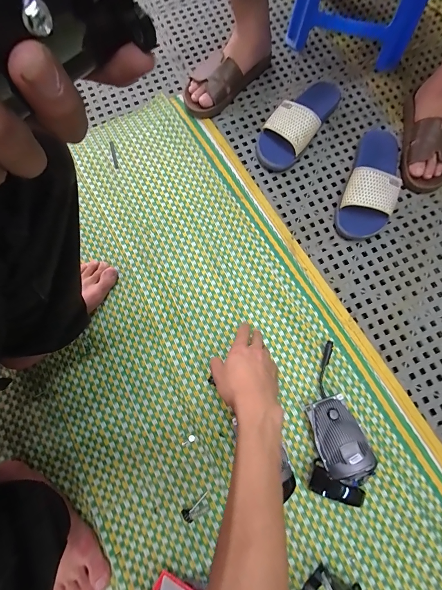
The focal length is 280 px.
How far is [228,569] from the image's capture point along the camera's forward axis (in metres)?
0.224

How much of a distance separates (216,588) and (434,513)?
0.442 metres

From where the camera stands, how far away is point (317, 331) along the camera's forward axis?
532 mm

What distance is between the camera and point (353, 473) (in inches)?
15.95

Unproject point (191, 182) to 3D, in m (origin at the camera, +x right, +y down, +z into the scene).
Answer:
(-0.065, -0.248, 0.612)

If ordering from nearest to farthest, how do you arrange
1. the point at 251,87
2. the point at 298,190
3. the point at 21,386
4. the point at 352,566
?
the point at 352,566, the point at 21,386, the point at 298,190, the point at 251,87

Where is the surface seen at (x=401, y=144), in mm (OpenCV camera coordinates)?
(414, -344, 635)

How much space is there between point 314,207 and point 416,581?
2.179 feet

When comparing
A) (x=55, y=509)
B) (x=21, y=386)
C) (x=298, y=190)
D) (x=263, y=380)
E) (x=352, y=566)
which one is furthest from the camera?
(x=298, y=190)

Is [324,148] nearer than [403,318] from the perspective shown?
No

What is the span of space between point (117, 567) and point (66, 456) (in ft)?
0.619

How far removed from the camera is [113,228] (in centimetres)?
59.1

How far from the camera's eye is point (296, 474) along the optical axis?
0.469 m

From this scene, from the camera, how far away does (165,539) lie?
453 mm

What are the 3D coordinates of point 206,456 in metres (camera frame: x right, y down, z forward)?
(-0.026, 0.276, 0.476)

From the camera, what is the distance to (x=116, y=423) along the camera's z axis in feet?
1.633

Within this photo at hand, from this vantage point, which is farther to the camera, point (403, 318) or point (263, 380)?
point (403, 318)

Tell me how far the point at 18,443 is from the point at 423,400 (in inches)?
28.78

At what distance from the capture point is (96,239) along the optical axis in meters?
0.583

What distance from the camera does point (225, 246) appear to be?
57.8cm

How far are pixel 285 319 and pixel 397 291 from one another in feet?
0.764

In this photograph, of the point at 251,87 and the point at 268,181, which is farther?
the point at 251,87

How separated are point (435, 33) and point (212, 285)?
34.78 inches
